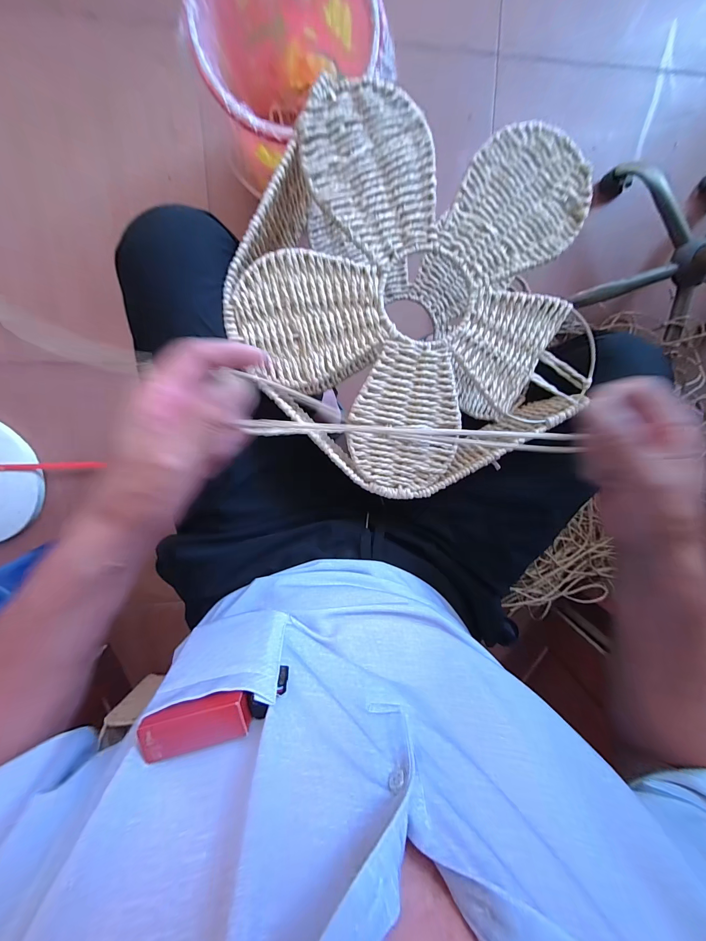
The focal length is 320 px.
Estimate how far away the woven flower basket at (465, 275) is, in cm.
33.9
